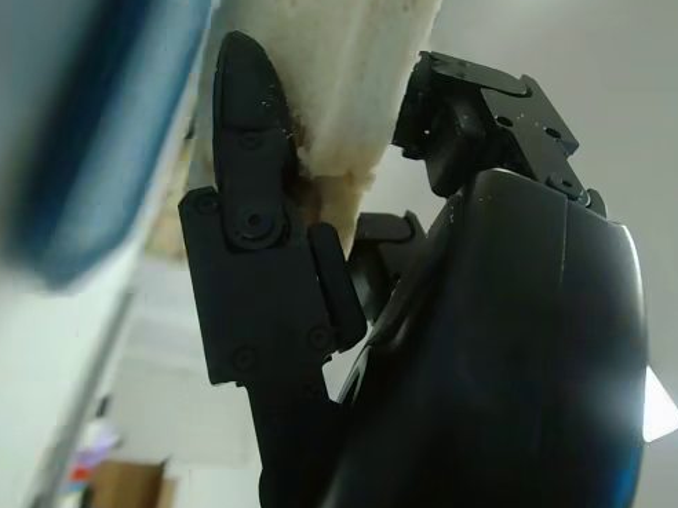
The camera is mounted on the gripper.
camera depth of the surface at (x=22, y=209) ... 4.7 in
more remote of the surface at (x=25, y=331) and the surface at (x=11, y=91) ... the surface at (x=25, y=331)
viewer distance to the surface at (x=455, y=456) ... 2.0 in
the surface at (x=284, y=505) depth from viewpoint ... 2.6 in
the surface at (x=505, y=481) camera depth ... 2.0 in
